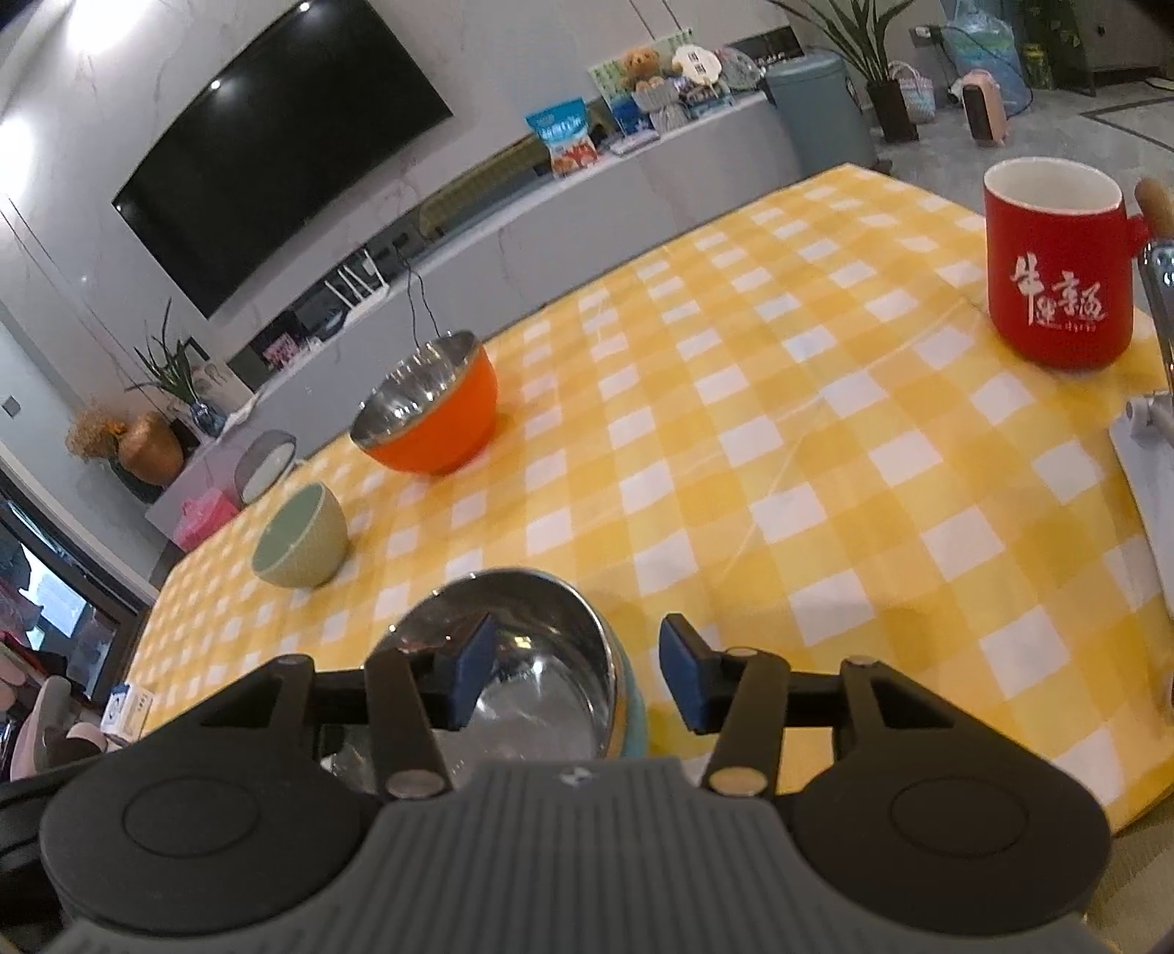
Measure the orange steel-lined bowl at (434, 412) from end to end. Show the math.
Physical span ≈ 10.7 cm
Endpoints: (380, 464), (489, 360)
Span in the image = √((489 − 380)² + (464 − 360)²) = 151 px
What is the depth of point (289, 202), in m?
1.408
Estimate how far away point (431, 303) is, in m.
1.564
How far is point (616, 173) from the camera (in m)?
1.355
